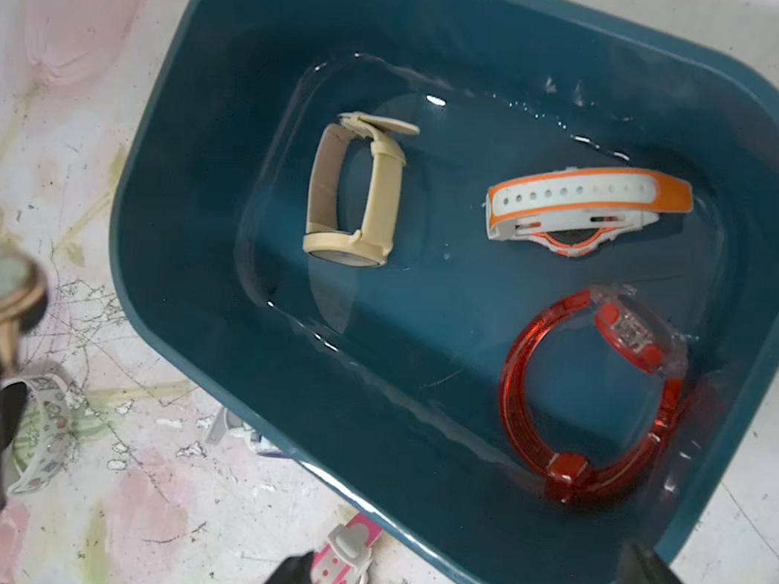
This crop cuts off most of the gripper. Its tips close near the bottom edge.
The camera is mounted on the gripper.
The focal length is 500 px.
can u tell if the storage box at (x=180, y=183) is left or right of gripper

Left

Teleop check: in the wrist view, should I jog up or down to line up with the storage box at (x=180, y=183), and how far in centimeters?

3 cm up

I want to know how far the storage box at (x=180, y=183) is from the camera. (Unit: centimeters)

23 cm

